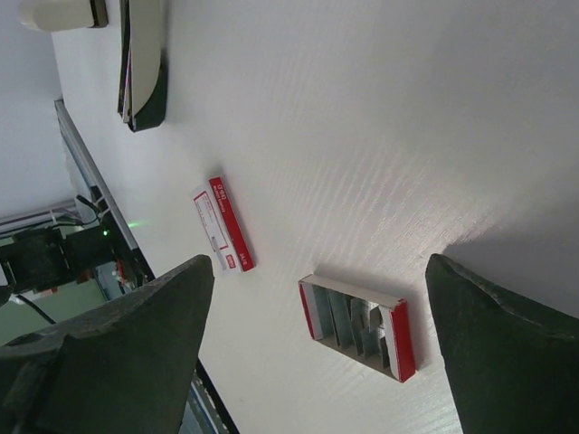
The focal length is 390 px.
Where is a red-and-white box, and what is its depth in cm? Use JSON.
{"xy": [209, 194], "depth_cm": 27.2}
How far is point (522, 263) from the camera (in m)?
0.123
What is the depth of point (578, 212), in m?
0.106
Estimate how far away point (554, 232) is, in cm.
11.3
